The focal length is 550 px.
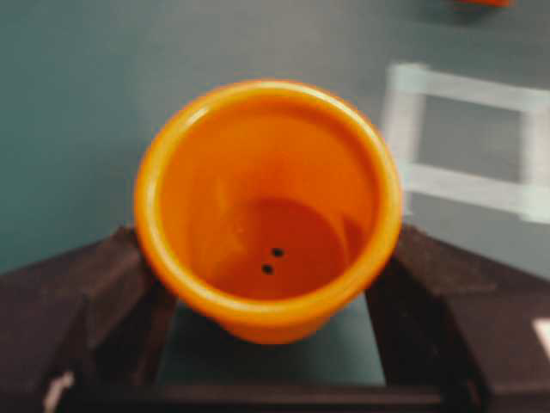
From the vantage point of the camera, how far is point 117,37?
0.215 metres

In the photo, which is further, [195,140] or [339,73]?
[339,73]

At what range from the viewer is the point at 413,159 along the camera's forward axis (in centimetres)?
18.1

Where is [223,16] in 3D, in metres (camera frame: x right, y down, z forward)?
(-0.017, -0.075, 0.220)

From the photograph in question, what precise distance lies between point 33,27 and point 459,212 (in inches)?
7.01

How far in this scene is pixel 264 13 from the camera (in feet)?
0.724

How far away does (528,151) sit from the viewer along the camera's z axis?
182 mm

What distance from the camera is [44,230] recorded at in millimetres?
168

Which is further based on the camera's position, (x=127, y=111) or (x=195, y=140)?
(x=127, y=111)

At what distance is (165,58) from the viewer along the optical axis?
0.683 feet

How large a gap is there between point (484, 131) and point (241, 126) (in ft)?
0.328

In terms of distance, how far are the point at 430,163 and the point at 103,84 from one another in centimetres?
12.0

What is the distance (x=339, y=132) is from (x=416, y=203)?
61 mm

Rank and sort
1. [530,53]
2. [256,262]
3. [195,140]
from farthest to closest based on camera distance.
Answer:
[530,53] > [256,262] > [195,140]

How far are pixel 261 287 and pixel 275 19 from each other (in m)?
0.115

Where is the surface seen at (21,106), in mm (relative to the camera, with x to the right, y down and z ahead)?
(-88, -35, 197)

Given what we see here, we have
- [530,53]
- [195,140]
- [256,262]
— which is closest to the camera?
[195,140]

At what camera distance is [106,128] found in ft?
0.622

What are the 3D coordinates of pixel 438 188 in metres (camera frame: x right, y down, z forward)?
(0.055, -0.005, 0.174)

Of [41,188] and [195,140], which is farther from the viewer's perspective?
[41,188]

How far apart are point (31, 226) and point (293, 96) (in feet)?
0.320

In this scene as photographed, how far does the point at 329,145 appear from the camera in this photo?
4.98 inches

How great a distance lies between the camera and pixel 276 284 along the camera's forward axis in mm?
158
